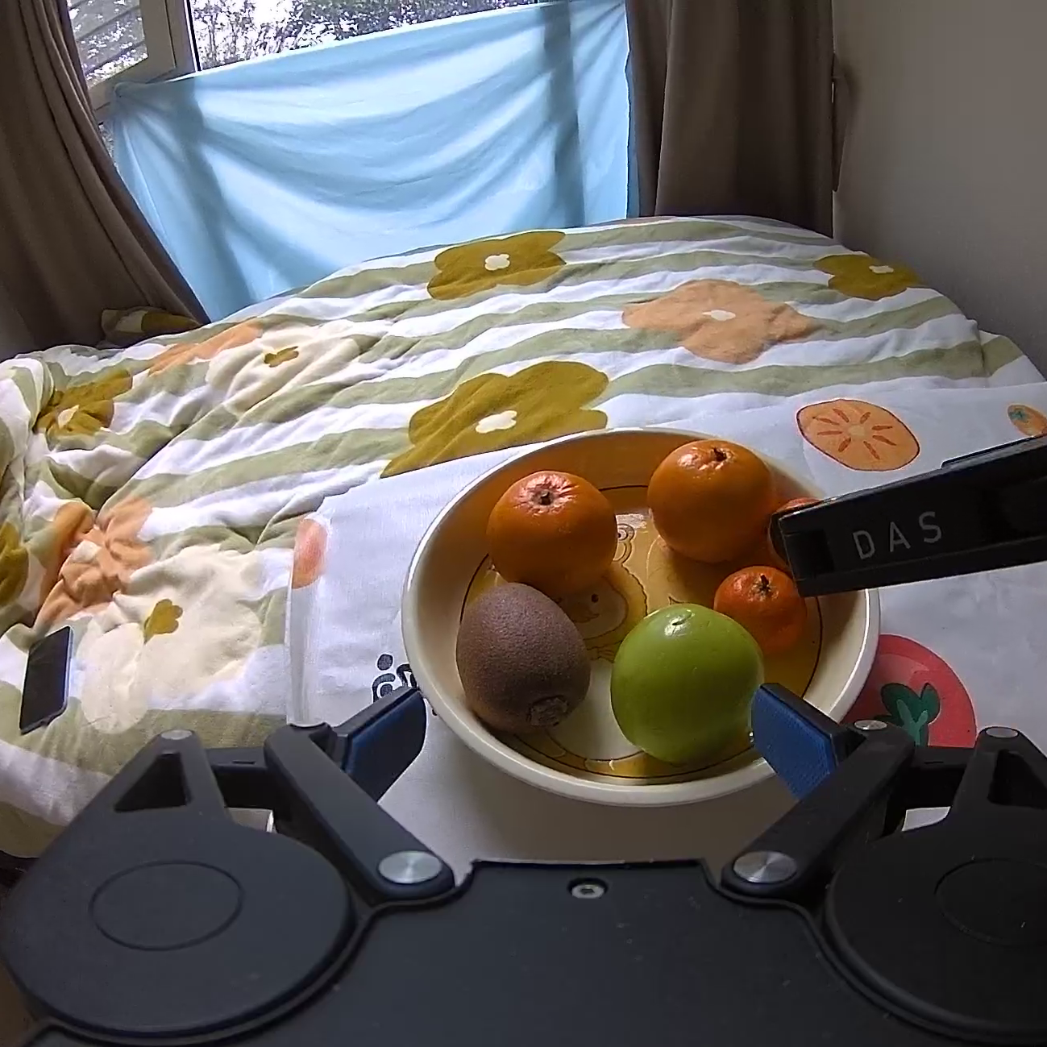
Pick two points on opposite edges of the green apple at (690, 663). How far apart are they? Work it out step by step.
True span ≈ 5.3 cm
Edges: (660, 759), (708, 607)
Span in the image = sqrt((708 - 660)^2 + (759 - 607)^2) = 159 px
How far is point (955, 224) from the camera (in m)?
0.948
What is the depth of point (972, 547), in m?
0.100
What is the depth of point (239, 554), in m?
0.594
